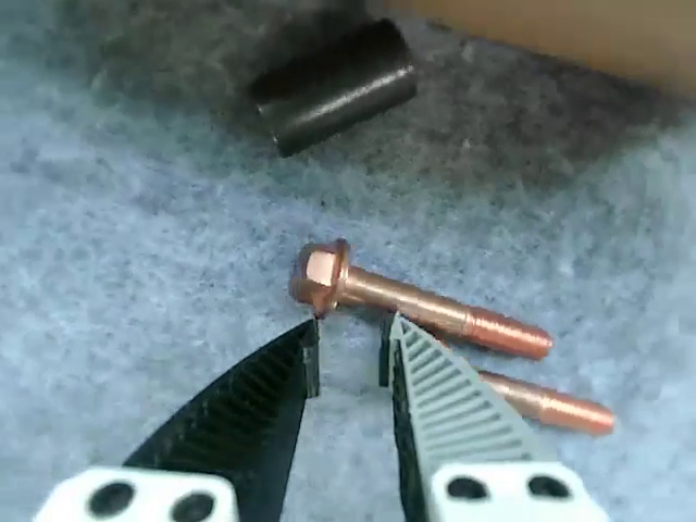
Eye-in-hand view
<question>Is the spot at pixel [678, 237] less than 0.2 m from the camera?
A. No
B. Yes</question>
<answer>B.</answer>
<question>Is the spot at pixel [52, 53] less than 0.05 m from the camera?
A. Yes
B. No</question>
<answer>B.</answer>
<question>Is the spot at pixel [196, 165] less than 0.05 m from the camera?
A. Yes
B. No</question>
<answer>B.</answer>
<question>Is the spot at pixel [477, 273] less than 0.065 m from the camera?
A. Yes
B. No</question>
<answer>B.</answer>
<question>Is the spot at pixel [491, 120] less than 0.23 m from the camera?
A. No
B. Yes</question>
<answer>B.</answer>
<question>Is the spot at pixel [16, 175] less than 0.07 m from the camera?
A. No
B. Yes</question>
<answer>A.</answer>
